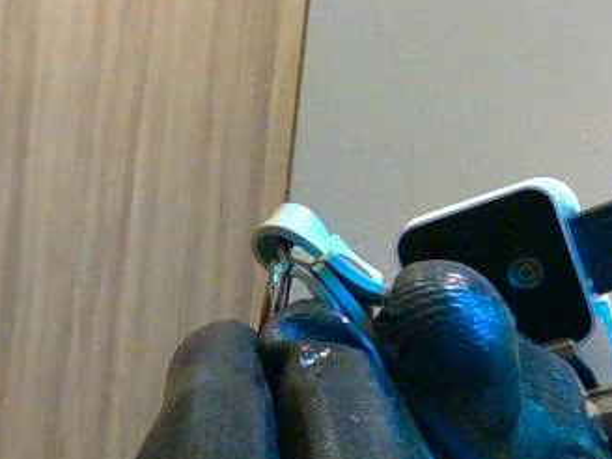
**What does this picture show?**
It shows dark robot fingers next to a pale looped piece and a black device with rounded corners, in front of wood-grain and grey surfaces.

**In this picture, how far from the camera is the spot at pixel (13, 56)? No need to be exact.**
Approx. 102cm.

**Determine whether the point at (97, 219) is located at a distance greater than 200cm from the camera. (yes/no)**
No.

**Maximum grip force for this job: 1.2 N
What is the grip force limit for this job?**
1.2 N

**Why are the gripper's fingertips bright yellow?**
They aren't yellow; they're black with a blue sheen.

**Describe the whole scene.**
Dark, glossy robot fingers come up from the bottom of the view, near a pale looped piece with a metal part beside it. To the right is a black, rounded-corner device with a light rim and a round lens-like circle. Behind them are a light wood-grain surface on the left and a plain grey surface on the right.

